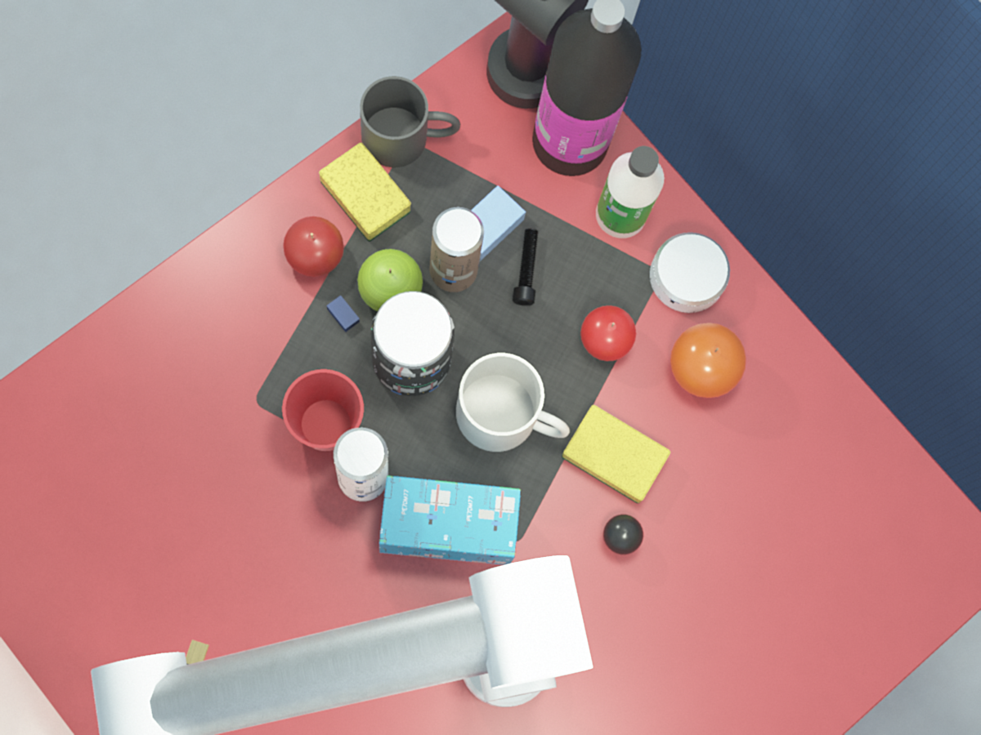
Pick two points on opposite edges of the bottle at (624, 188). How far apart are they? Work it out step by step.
Real size ≈ 5.5 cm
Edge pixels: (607, 180), (654, 202)
Size in pixels = √((654 - 607)² + (202 - 180)²) = 52 px
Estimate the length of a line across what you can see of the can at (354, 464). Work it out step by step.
Real size ≈ 5.2 cm
Edge pixels: (335, 466), (388, 463)
Size in pixels = √((388 - 335)² + (466 - 463)²) = 53 px
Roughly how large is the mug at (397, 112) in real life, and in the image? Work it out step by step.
Real size ≈ 9.1 cm
Edge pixels: (376, 81), (423, 150)
Size in pixels = √((423 - 376)² + (150 - 81)²) = 83 px
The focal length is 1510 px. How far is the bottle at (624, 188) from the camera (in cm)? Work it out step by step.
Distance = focal length · real size / size in pixels = 1510 · 5.5 / 52 = 159.7 cm
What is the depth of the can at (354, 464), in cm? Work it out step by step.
Distance = focal length · real size / size in pixels = 1510 · 5.2 / 53 = 148.2 cm
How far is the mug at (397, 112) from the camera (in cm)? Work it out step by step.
Distance = focal length · real size / size in pixels = 1510 · 9.1 / 83 = 165.6 cm
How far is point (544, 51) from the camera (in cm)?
162.8
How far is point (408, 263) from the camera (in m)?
1.608
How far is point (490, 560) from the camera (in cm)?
156.7
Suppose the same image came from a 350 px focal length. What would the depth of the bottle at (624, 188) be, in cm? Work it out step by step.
Distance = focal length · real size / size in pixels = 350 · 5.5 / 52 = 37.0 cm
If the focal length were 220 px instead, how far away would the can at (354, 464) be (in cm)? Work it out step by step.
Distance = focal length · real size / size in pixels = 220 · 5.2 / 53 = 21.6 cm
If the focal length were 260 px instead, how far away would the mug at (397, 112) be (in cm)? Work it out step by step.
Distance = focal length · real size / size in pixels = 260 · 9.1 / 83 = 28.5 cm
